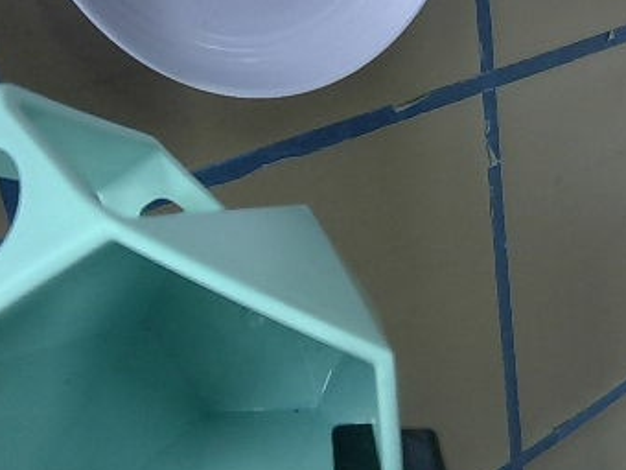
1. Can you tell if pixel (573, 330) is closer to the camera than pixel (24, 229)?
No.
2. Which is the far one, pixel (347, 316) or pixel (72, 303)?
pixel (72, 303)
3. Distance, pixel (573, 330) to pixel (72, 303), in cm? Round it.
42
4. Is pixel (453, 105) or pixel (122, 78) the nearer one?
pixel (122, 78)
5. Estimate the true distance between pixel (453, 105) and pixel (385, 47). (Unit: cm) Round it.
8
